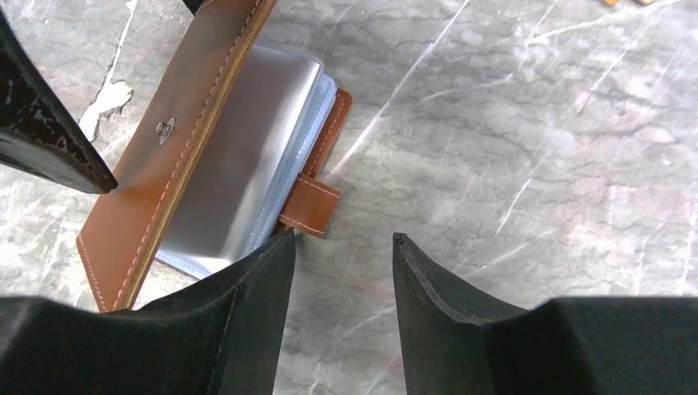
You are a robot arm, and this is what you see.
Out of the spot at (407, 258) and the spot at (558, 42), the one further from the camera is the spot at (558, 42).
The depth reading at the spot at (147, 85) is 6.3 inches.
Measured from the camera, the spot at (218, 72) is 3.8 inches away.
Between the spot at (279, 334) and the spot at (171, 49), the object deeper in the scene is the spot at (171, 49).
